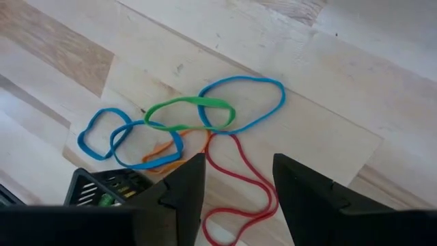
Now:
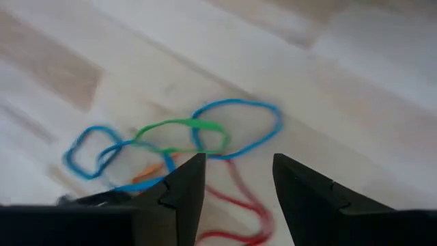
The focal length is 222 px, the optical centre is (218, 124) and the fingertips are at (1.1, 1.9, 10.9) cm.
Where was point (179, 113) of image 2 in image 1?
[187, 92]
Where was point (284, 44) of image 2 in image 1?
[286, 21]
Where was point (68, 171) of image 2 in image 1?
[82, 153]
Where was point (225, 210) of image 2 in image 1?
[231, 185]
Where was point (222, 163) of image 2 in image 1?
[228, 139]
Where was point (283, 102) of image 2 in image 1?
[287, 77]
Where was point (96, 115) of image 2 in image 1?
[108, 97]
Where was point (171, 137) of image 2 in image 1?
[179, 115]
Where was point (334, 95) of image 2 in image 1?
[336, 68]
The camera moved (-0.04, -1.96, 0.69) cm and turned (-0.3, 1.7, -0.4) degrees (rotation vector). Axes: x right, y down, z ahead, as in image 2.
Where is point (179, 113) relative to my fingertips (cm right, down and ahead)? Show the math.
In image 1: (187, 92)
Lens distortion: small
Without the rotation = (187, 92) rotated by (0.3, -1.7, 0.4) degrees = (180, 90)
Parallax in y = 90 − 113 = -23 px
Pixels from centre = 90 − 124 = -34 px
Depth = (focal length × move down − pixels from centre × move ahead) ÷ parallax = (222 × (-1.96) − (-34) × 0.69) ÷ (-23) = (-435.12 − (-23.46)) ÷ (-23) = -411.66 ÷ (-23) = 17.9 cm
Right of the camera = (x − centre x) × depth ÷ focal length = (179 − 218) × 17.9 ÷ 222 = -3.1 cm
Down from the camera = (y − centre y) × depth ÷ focal length = (113 − 124) × 17.9 ÷ 222 = -0.9 cm
Offset = (right, down, depth) − fingertips = (-3.1, -0.9, 17.9) − (1.1, 1.9, 10.9) = (-4.2, -2.8, 7.0) cm
Between the fingers? no
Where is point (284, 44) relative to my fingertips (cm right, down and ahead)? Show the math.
In image 1: (286, 21)
Lens distortion: small
Without the rotation = (286, 21) rotated by (0.3, -1.7, 0.4) degrees = (280, 21)
Parallax in y = 21 − 44 = -23 px
Pixels from centre = 21 − 124 = -103 px
Depth = (focal length × move down − pixels from centre × move ahead) ÷ parallax = (222 × (-1.96) − (-103) × 0.69) ÷ (-23) = (-435.12 − (-71.07)) ÷ (-23) = -364.05 ÷ (-23) = 15.8 cm
Right of the camera = (x − centre x) × depth ÷ focal length = (284 − 218) × 15.8 ÷ 222 = 4.7 cm
Down from the camera = (y − centre y) × depth ÷ focal length = (44 − 124) × 15.8 ÷ 222 = -5.7 cm
Offset = (right, down, depth) − fingertips = (4.7, -5.7, 15.8) − (1.1, 1.9, 10.9) = (3.6, -7.6, 4.9) cm
Between the fingers? no
